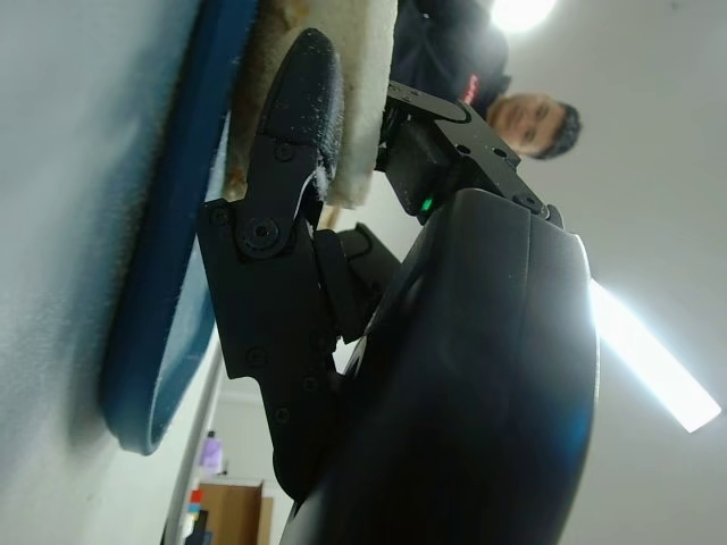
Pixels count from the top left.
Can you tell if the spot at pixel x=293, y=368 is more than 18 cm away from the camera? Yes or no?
No
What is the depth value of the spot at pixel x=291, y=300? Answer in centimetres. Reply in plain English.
The distance from the camera to the spot at pixel x=291, y=300 is 7.7 cm.
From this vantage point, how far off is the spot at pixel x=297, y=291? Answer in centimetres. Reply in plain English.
The estimated depth of the spot at pixel x=297, y=291 from the camera is 7.7 cm.
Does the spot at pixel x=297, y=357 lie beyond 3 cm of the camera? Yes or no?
Yes
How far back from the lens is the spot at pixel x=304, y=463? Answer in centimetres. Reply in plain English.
The spot at pixel x=304, y=463 appears at a camera distance of 7.1 cm.
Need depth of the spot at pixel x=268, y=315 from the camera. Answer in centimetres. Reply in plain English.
The estimated depth of the spot at pixel x=268, y=315 from the camera is 7.6 cm.
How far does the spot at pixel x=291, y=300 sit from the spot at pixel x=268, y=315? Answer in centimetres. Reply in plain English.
A string stretched from the spot at pixel x=268, y=315 to the spot at pixel x=291, y=300 would measure 0.6 cm.
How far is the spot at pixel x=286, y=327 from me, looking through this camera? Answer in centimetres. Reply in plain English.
The spot at pixel x=286, y=327 lies at roughly 7.6 cm from the camera.
